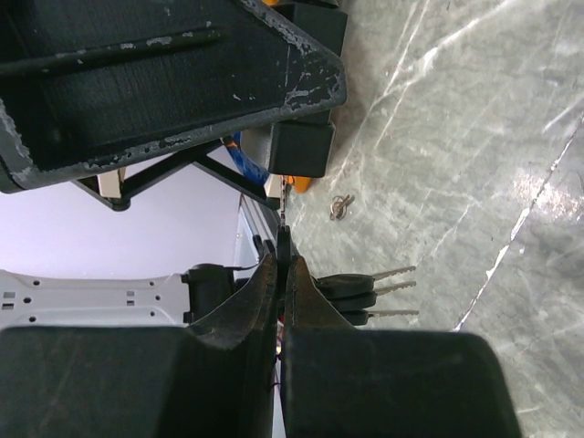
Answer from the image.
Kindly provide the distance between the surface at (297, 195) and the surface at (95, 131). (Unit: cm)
38.6
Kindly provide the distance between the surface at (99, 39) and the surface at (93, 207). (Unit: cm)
67.9
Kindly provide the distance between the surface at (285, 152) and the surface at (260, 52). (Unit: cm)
3.0
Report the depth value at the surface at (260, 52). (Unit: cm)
9.2
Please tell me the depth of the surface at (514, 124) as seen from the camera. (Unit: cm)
18.4
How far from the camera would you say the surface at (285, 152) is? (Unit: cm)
11.0
